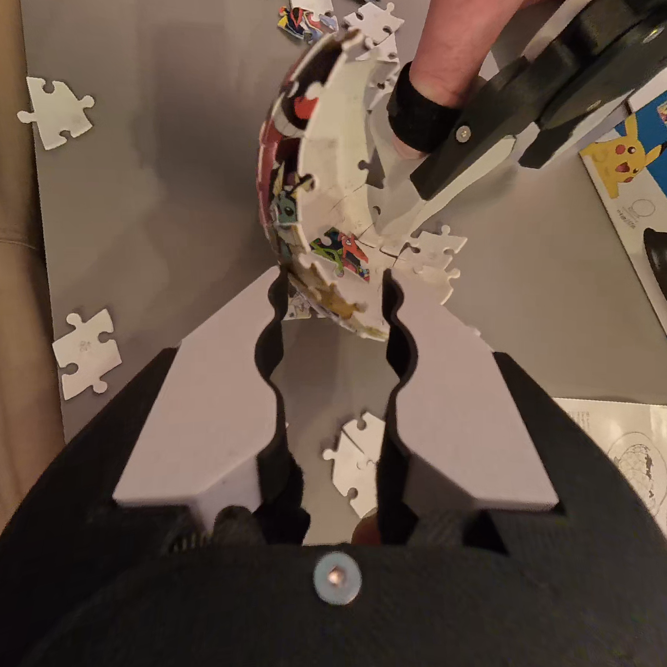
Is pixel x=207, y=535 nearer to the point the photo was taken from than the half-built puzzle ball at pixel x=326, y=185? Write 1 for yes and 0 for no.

1

